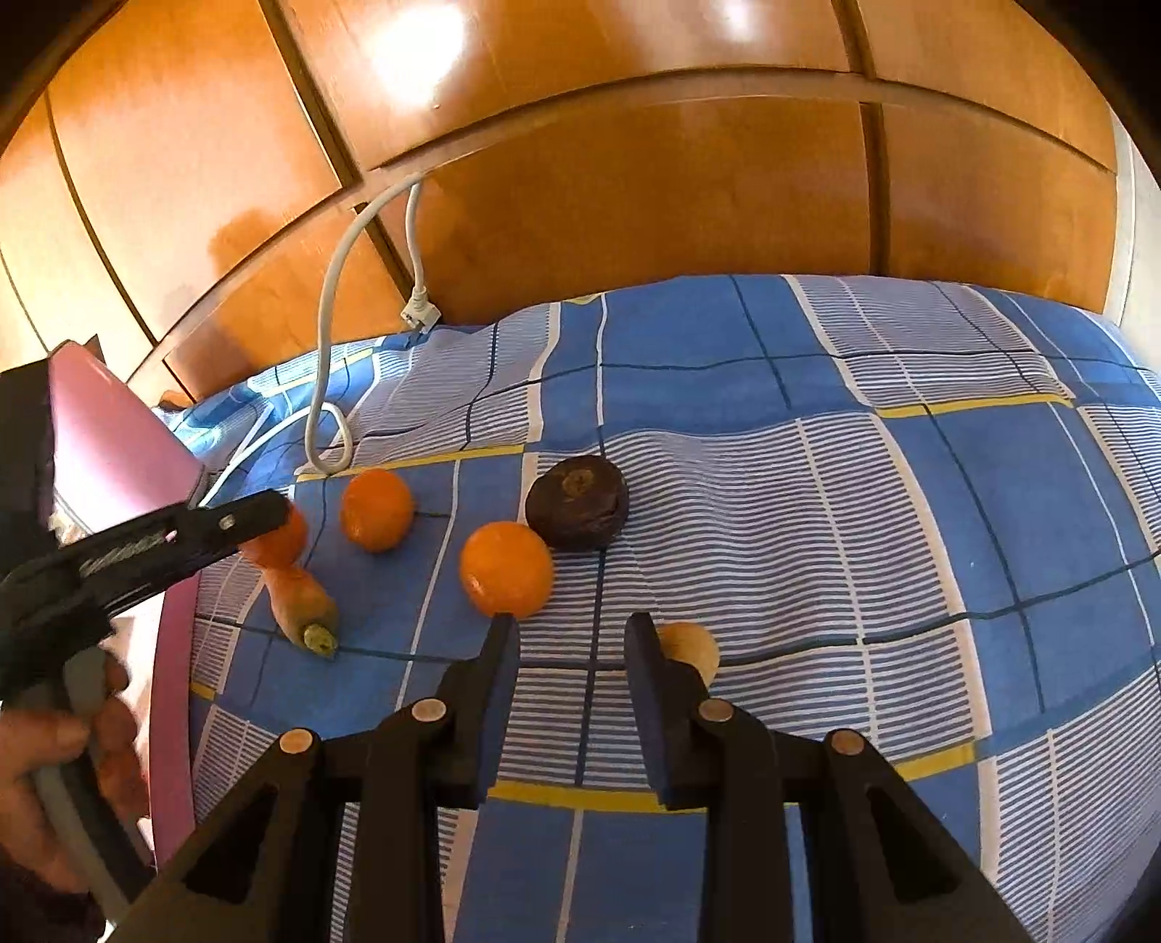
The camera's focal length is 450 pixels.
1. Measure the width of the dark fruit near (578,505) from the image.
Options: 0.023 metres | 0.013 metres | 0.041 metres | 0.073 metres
0.041 metres
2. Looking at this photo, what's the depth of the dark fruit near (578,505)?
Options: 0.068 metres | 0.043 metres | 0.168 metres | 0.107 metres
0.168 metres
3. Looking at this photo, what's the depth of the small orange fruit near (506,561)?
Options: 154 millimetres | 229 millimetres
154 millimetres
